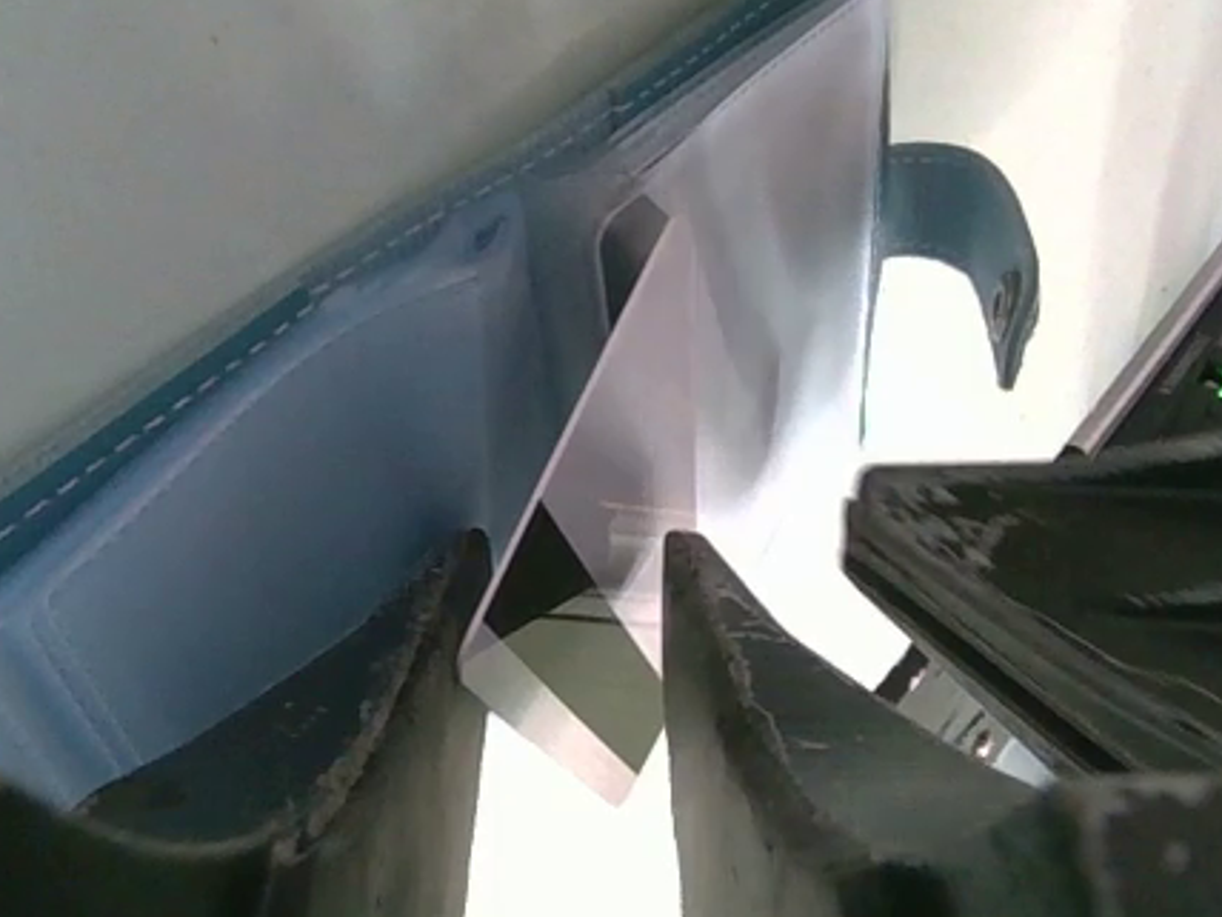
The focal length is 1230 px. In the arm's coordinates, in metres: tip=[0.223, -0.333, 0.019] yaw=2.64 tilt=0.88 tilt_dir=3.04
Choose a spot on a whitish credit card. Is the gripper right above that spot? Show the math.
Whitish credit card: pixel (620, 444)
Going straight down, the gripper lands at: (557, 545)
Error right in the image ≈ 0.013 m
Error up in the image ≈ 0.008 m
Image right, in the arm's axes = (cos(yaw), sin(yaw)) = (cos(2.64), sin(2.64)) = (-0.877, 0.481)
Image up, in the arm's axes = (-sin(yaw), cos(yaw)) = (-0.481, -0.877)
Move = error right × image right + error up × image up = 0.013 × (-0.877, 0.481) + 0.008 × (-0.481, -0.877) = (-0.015, -0.001) m
Goal = tip + move = (0.223, -0.333) + (-0.015, -0.001) = (0.208, -0.334) m
Distance to move = √((-0.015)² + (-0.001)²) = 0.015 m
Lined up (within 0.02 m)? 0.015 < 0.02, so yes
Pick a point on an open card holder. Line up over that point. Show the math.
Open card holder: pixel (221, 487)
Going straight down, the gripper lands at: (557, 545)
Error right in the image ≈ -0.041 m
Error up in the image ≈ 0.029 m
Image right, in the arm's axes = (cos(yaw), sin(yaw)) = (cos(2.64), sin(2.64)) = (-0.877, 0.481)
Image up, in the arm's axes = (-sin(yaw), cos(yaw)) = (-0.481, -0.877)
Move = error right × image right + error up × image up = -0.041 × (-0.877, 0.481) + 0.029 × (-0.481, -0.877) = (0.022, -0.045) m
Goal = tip + move = (0.223, -0.333) + (0.022, -0.045) = (0.245, -0.378) m
Distance to move = √(0.022² + (-0.045)²) = 0.050 m
Lined up before moving (within 0.02 m)? 0.050 ≥ 0.02, so no
